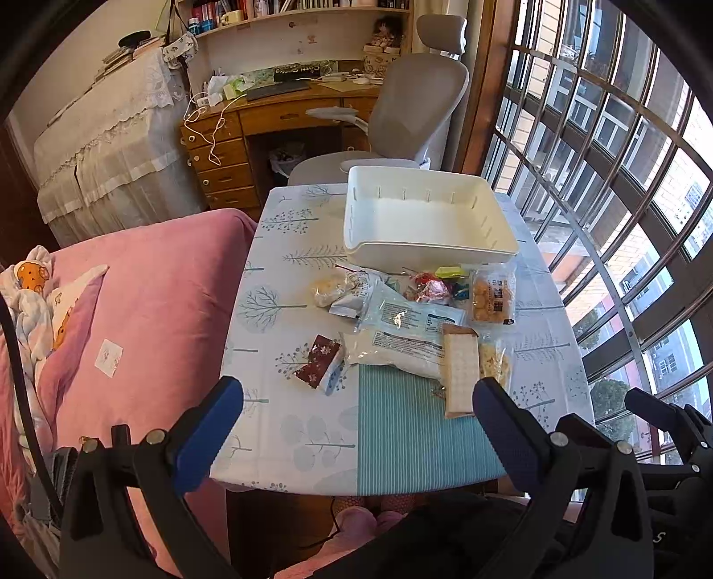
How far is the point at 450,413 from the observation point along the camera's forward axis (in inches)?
12.63

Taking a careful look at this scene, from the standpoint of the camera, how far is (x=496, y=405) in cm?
8.9

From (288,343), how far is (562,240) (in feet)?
6.187

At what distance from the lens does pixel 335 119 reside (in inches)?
39.77

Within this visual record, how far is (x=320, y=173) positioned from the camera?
101.5 cm

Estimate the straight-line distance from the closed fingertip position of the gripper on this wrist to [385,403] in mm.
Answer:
272

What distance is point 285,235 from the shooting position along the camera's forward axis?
21.92 inches

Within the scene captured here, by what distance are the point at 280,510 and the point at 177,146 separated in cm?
178.7

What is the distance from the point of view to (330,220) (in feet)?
1.908

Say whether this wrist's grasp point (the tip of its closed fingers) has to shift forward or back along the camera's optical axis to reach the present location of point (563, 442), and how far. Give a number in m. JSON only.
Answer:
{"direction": "back", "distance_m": 0.070}

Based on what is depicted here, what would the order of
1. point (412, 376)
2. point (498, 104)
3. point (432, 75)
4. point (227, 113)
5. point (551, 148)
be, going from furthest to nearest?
point (227, 113) → point (498, 104) → point (432, 75) → point (551, 148) → point (412, 376)

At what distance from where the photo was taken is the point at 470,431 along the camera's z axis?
345 mm

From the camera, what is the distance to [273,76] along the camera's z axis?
3.698 ft

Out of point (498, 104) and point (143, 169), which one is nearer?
point (498, 104)

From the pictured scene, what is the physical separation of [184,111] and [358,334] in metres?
1.556

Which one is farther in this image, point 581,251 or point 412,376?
point 581,251

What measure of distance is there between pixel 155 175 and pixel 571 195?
177.6 centimetres

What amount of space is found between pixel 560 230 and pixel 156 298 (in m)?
2.197

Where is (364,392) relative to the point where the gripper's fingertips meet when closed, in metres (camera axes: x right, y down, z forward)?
(0.014, 0.097, 0.254)

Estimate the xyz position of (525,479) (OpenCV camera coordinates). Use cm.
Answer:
(5.6, 5.8, 6.3)

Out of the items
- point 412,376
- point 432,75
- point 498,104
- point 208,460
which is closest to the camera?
point 208,460

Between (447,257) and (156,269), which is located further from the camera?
(156,269)

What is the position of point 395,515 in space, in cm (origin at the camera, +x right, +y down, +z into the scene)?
(12.7, 68.1, 67.7)

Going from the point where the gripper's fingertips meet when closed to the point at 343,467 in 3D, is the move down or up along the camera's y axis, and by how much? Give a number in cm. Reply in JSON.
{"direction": "down", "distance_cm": 19.0}

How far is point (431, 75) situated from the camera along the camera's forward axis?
638 millimetres

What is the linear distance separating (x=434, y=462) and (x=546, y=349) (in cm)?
28.8

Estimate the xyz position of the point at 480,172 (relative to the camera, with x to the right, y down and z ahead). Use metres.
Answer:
(0.559, -0.575, 1.040)
